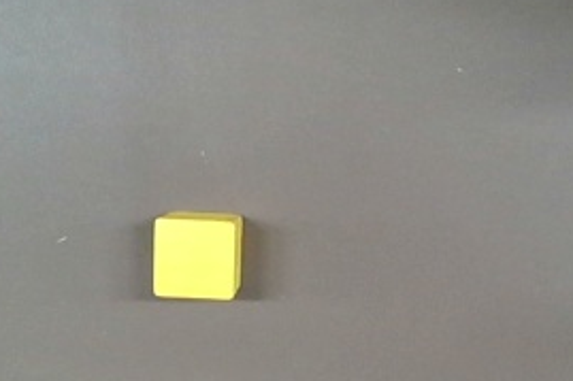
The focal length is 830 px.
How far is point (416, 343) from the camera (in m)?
0.570
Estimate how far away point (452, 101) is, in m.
0.535
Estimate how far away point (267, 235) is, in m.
0.557
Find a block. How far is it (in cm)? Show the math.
Position in the image: (194, 254)
Edges: (152, 256), (243, 256)
Size in the image = 243 - 152 = 91 px
Physical size ≈ 5.7 cm
Distance = focal length · physical size / size in the image = 830 · 5.7 / 91 = 52.0 cm
